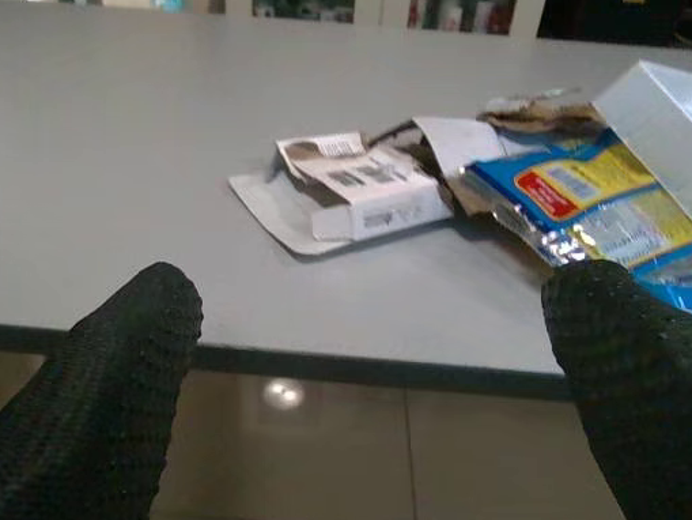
| range the carton at (358, 184) to the spot at pixel (381, 164) | 3.1 cm |
| the carton at (358, 184) camera distance | 30.1 cm |
| the spot at pixel (480, 338) camera depth | 24.3 cm |
